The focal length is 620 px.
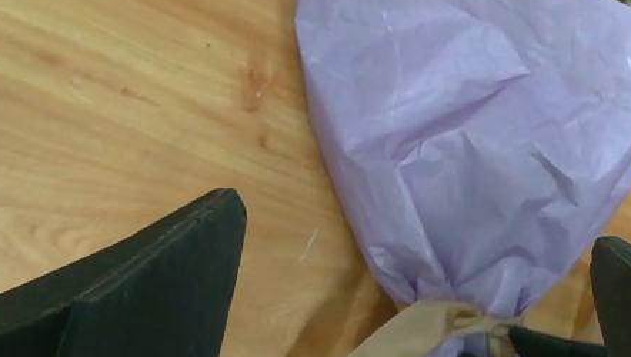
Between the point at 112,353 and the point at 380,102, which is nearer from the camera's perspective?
the point at 112,353

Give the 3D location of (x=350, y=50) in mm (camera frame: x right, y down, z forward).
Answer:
(20, -71, 341)

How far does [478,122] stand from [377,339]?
12.7 centimetres

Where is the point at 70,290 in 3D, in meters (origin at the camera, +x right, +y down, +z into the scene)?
(-0.036, 0.017, 0.099)

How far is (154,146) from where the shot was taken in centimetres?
34.6

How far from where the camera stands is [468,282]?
346 millimetres

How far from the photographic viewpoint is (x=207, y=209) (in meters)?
0.139

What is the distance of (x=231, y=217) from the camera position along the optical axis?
14.9 centimetres

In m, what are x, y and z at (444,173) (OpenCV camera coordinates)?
(0.069, -0.003, 0.324)

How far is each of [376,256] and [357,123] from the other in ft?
0.241

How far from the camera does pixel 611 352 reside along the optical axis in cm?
12.8

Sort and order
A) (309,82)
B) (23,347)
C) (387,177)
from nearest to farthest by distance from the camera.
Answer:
(23,347)
(387,177)
(309,82)

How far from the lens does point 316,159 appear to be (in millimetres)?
370

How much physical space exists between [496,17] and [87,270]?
27.6 cm

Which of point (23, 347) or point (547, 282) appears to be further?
point (547, 282)

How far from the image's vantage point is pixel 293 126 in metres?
0.368

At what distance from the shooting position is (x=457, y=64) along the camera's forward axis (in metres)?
0.331

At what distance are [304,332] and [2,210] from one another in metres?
0.166

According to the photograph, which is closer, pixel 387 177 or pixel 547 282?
pixel 387 177

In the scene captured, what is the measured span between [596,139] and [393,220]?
0.118 m

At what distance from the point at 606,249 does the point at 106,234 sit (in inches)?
10.51

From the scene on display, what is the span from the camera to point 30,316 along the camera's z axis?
0.087 meters

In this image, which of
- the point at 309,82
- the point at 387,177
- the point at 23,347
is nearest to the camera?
the point at 23,347
